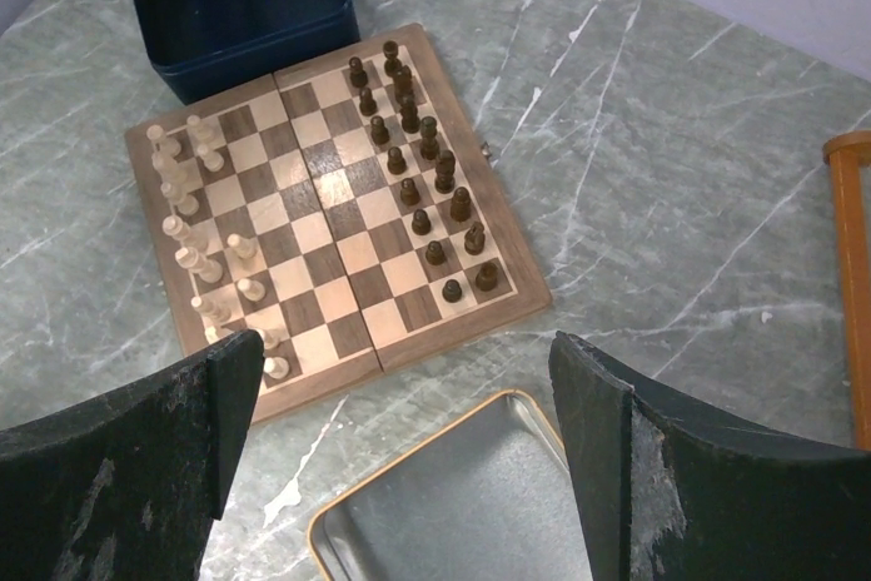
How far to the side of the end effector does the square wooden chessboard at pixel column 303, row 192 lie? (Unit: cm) left 9.9 cm
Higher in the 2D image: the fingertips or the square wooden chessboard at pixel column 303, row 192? the square wooden chessboard at pixel column 303, row 192
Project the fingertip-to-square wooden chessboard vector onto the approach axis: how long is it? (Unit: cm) 27.0 cm
